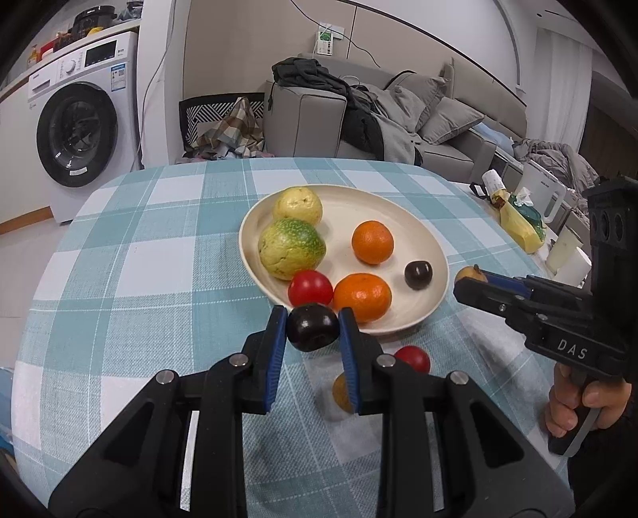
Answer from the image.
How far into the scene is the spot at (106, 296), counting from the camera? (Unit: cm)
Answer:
15.5cm.
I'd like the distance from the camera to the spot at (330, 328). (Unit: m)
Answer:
The spot at (330, 328) sits about 0.111m away.
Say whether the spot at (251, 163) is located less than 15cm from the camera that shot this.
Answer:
nope
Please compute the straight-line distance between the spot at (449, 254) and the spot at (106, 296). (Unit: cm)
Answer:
They're about 36.7cm apart.
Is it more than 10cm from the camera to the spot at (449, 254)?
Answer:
yep
